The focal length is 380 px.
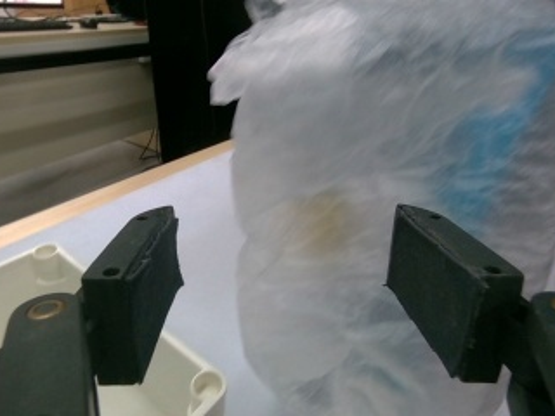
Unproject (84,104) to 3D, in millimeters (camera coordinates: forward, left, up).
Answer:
(1579, 851, 454)

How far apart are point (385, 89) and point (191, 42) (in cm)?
146.3

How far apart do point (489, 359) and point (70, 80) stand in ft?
5.822

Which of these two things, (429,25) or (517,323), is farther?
(429,25)

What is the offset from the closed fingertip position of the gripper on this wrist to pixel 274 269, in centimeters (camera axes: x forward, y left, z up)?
(6.1, 0.3, -2.2)

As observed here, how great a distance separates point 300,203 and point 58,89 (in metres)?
1.651

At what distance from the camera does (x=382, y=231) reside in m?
0.153

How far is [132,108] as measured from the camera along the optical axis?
5.962ft

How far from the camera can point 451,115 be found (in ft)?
0.436

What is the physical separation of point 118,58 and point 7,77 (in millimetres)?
430

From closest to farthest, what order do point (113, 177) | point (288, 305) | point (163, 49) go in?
point (288, 305) < point (163, 49) < point (113, 177)

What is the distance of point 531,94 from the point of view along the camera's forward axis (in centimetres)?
13.7

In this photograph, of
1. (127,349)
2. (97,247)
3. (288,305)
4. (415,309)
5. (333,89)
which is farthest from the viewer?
(97,247)

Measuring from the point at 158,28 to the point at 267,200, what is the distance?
4.650ft

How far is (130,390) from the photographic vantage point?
267 millimetres

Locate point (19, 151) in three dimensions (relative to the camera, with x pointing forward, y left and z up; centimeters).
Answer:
(139.1, 101.5, 22.2)

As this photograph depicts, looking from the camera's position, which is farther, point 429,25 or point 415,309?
point 429,25

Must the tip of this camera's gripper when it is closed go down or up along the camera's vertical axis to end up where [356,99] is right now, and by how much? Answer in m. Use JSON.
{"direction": "up", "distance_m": 0.043}

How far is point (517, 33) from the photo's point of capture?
13.5 cm

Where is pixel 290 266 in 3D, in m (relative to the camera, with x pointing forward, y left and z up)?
(0.171, -0.005, -0.026)

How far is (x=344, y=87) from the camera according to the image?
0.130 meters

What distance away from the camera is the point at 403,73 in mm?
136

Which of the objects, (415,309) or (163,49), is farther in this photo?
(163,49)

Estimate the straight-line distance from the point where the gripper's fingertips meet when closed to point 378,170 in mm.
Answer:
54

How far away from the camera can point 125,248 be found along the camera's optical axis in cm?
7.6

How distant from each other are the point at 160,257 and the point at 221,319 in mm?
272

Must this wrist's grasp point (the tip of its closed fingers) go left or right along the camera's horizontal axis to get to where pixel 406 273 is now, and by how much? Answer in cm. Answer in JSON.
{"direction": "right", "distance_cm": 3.0}
